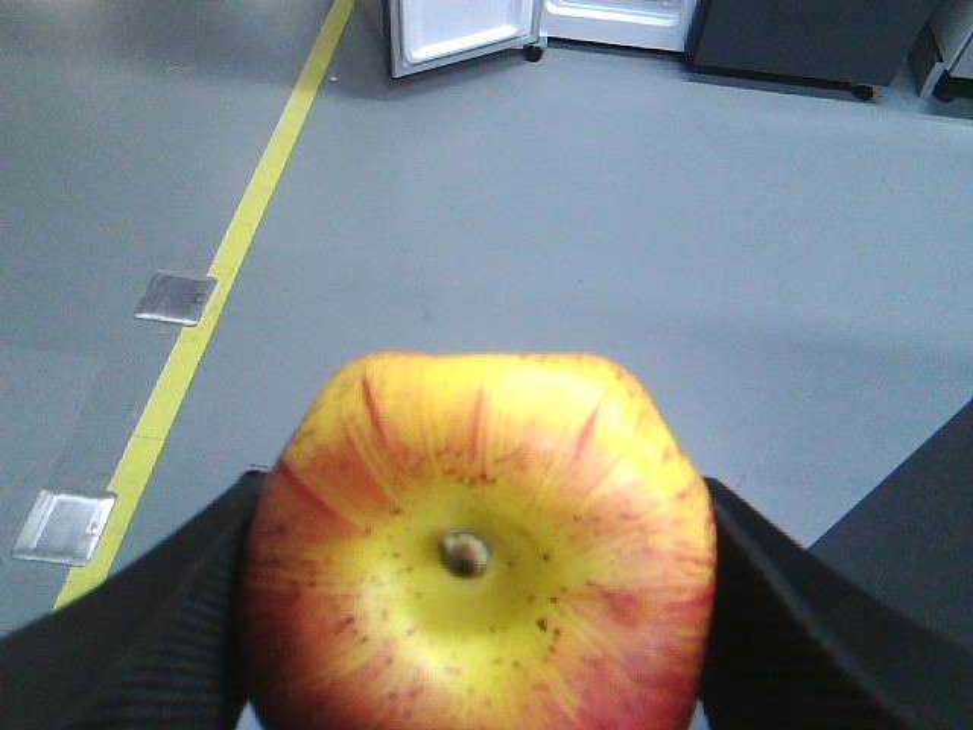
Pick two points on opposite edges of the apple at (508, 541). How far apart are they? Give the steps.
True span ≈ 6.3 cm
Edges: (248, 541), (713, 541)
Span in the image = 713 - 248 = 465 px
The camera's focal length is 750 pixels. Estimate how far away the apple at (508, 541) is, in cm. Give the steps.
Distance from the camera = focal length × true span / span in the image = 750 × 6.3 / 465 = 10.2 cm
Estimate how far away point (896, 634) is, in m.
0.081
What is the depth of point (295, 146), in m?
1.651
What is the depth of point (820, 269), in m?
1.498
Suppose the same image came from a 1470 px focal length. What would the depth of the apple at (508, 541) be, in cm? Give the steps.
Distance from the camera = focal length × true span / span in the image = 1470 × 6.3 / 465 = 19.9 cm
